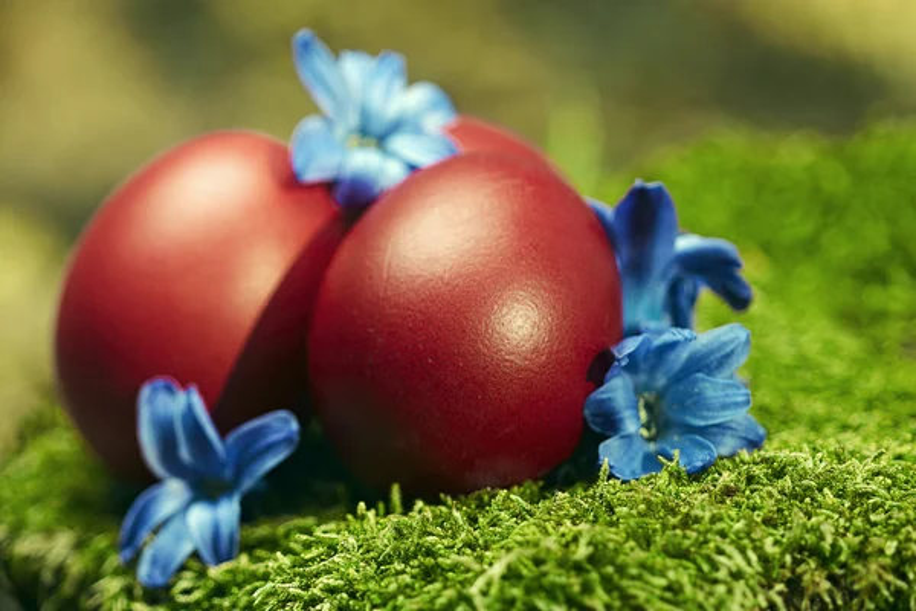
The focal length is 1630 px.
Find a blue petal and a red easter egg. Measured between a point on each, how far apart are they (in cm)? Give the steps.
Blue petal: pixel (645, 251), depth ≈ 22.5 cm
Red easter egg: pixel (193, 287), depth ≈ 23.0 cm
Gap in the image plane ≈ 6.3 cm
Depth gap = 23.0 − 22.5 = 0.5 cm
Straight-line distance = √(gap in the image plane² + depth gap²) = √(6.3² + 0.5²) = 6.3 cm
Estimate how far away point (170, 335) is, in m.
0.230
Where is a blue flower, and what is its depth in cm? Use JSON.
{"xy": [196, 478], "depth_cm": 22.8}
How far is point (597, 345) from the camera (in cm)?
21.5
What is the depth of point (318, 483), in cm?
23.9
